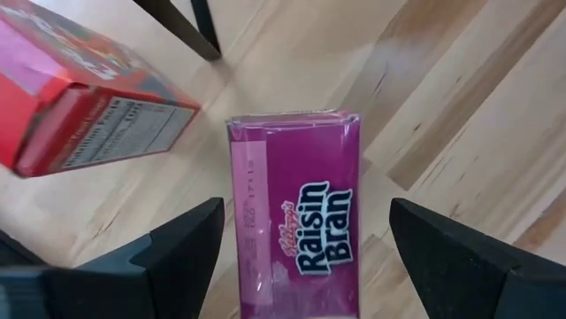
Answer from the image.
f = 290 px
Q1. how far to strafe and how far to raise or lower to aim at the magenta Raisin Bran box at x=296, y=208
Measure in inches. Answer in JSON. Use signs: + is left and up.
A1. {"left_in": 0.3, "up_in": 0.5}

